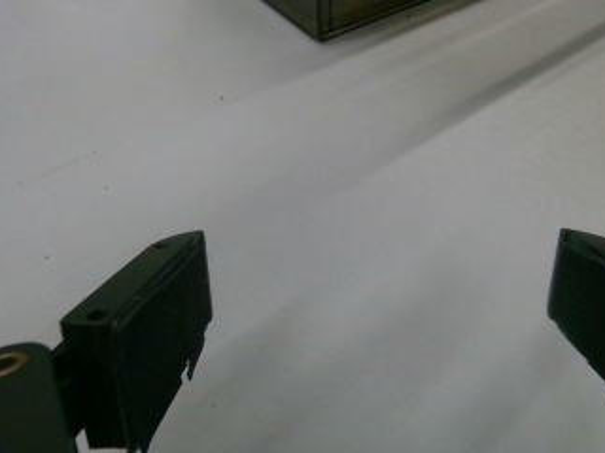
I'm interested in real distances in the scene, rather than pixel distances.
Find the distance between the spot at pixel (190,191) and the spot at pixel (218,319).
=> 0.055 metres.
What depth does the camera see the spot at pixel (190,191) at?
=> 0.160 metres.
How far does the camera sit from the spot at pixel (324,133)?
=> 0.177 metres.
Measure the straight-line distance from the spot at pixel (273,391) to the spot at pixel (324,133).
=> 0.108 metres.
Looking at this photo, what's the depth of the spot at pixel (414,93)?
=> 0.191 metres.
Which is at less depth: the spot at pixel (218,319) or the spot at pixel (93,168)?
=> The spot at pixel (218,319).
